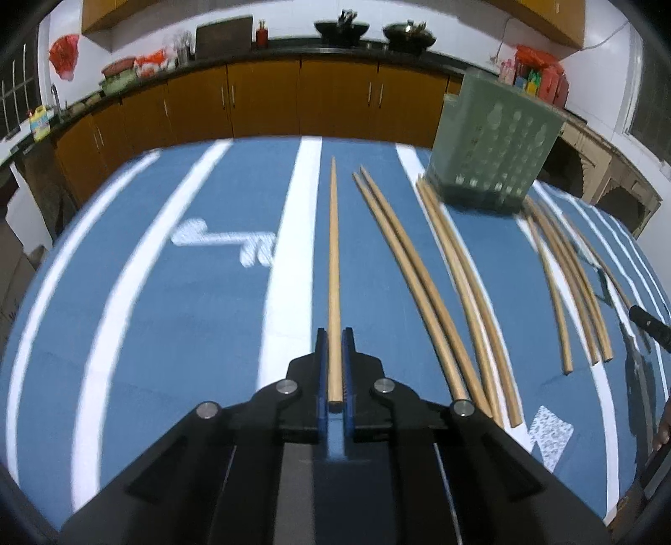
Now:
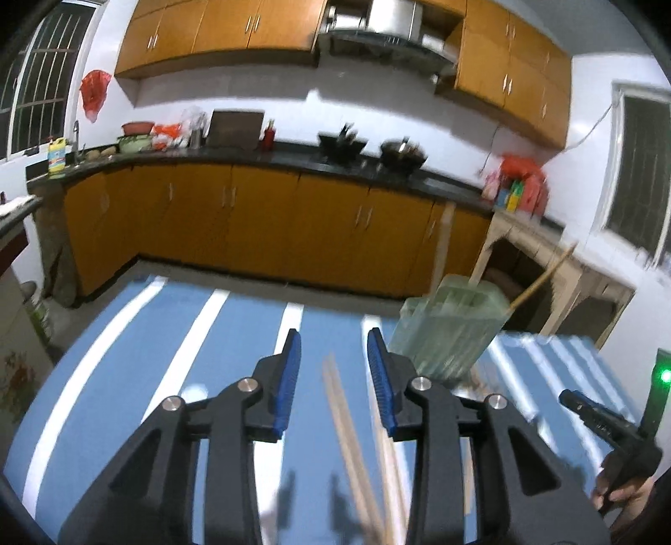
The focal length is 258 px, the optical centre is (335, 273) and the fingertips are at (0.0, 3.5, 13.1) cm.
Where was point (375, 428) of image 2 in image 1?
[437, 239]
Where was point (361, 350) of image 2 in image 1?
[399, 168]
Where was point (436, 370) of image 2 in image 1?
[490, 188]
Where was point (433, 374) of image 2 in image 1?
[488, 191]
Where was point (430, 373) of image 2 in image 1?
[485, 190]
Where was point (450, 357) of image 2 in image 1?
[504, 173]
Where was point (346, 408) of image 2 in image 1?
[394, 217]
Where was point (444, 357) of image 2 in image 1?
[497, 173]
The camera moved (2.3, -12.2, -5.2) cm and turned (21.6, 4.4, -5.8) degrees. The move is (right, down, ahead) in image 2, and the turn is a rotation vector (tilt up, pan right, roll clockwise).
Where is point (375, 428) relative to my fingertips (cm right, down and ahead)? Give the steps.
In image 1: (437, 239)
Lens distortion: too large to triangulate
Estimated depth ~ 26.1 cm
Right of the camera ~ 4.7 cm
Down from the camera ~ 18.2 cm
From the fingertips = (right, down, depth) - fingertips = (4.7, 18.2, 26.1) - (0.0, 3.5, 13.1) = (4.7, 14.7, 13.0) cm
Between the fingers? no
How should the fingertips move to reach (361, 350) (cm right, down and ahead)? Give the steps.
In image 1: (399, 168)
Lens distortion: too large to triangulate
Estimated depth ~ 37.8 cm
Right of the camera ~ 4.0 cm
Down from the camera ~ 11.6 cm
From the fingertips = (right, down, depth) - fingertips = (4.0, 11.6, 37.8) - (0.0, 3.5, 13.1) = (4.0, 8.1, 24.7) cm
Between the fingers? no
